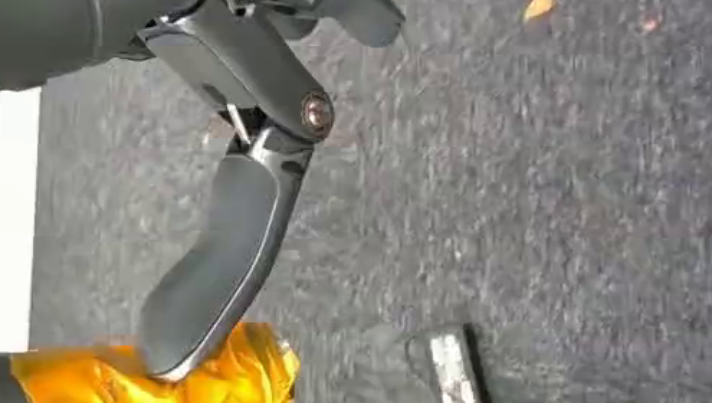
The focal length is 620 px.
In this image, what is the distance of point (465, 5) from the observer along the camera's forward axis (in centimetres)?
74.4

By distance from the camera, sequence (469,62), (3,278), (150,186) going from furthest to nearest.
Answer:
(3,278) > (150,186) > (469,62)

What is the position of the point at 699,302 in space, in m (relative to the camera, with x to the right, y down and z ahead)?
(0.319, 0.094, 0.605)

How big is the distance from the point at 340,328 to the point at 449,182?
24.7 centimetres

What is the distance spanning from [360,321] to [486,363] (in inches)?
6.82

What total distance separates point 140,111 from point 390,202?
0.549 m

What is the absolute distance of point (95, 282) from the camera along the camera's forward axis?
116.1 cm

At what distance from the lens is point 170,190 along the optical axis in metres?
1.038

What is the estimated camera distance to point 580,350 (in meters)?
0.662

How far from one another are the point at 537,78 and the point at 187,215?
596 mm

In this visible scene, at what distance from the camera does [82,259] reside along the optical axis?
1188 mm

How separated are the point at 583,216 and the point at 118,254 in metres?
0.821

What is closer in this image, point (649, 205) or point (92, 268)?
point (649, 205)

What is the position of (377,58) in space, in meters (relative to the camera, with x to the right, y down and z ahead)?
(0.026, -0.188, 0.811)

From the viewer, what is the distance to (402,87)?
0.790 meters

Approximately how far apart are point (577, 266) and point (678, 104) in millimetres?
187

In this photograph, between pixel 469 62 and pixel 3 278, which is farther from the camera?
pixel 3 278

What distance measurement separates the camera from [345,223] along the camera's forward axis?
2.725ft

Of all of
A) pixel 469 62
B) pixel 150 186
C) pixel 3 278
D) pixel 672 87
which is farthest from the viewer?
pixel 3 278

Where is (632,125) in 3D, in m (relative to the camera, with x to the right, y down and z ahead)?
(0.274, -0.076, 0.641)

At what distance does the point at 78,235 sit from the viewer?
1.199 m

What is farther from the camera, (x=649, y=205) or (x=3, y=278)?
(x=3, y=278)

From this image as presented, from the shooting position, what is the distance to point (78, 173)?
1.202 meters
